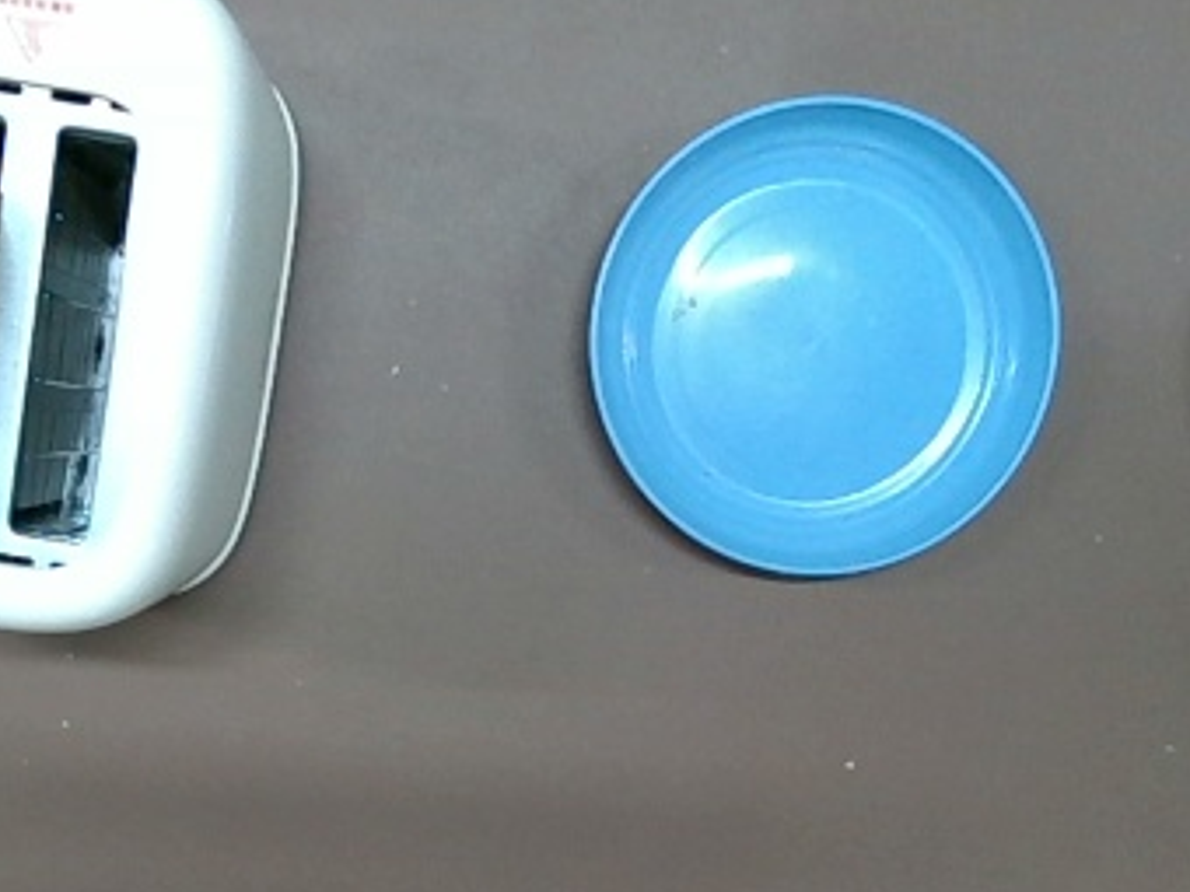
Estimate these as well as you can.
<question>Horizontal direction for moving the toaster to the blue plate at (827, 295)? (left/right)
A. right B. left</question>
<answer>A</answer>
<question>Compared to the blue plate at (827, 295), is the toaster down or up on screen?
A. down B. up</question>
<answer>B</answer>
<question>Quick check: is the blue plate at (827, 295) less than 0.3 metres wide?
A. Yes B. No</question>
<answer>A</answer>
